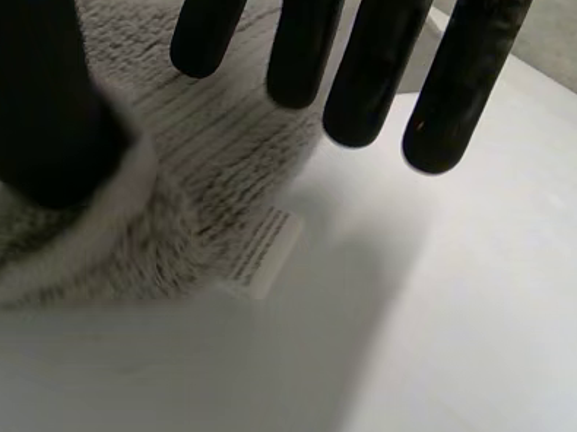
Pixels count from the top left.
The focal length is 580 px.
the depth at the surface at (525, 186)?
That's 40.7cm.
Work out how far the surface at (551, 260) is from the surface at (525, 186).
About 6.7cm.
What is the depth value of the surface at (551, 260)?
Looks like 36.0cm.
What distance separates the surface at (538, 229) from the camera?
Roughly 37.7cm.
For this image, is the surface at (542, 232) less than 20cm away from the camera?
No
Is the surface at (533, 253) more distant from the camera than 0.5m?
No
